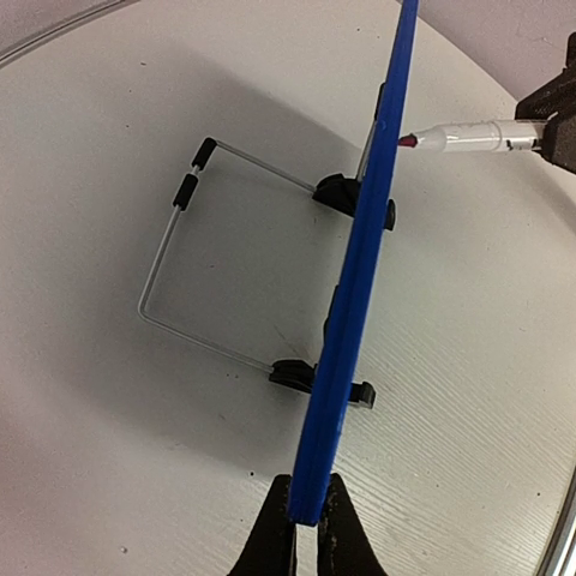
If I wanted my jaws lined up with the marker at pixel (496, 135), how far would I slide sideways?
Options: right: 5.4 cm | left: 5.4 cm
right: 5.4 cm
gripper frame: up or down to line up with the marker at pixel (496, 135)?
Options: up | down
up
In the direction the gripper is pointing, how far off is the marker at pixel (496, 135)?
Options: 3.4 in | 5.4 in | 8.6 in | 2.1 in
2.1 in
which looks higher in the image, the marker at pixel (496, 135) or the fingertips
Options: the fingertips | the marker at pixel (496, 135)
the marker at pixel (496, 135)
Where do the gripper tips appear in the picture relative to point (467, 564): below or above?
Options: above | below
above
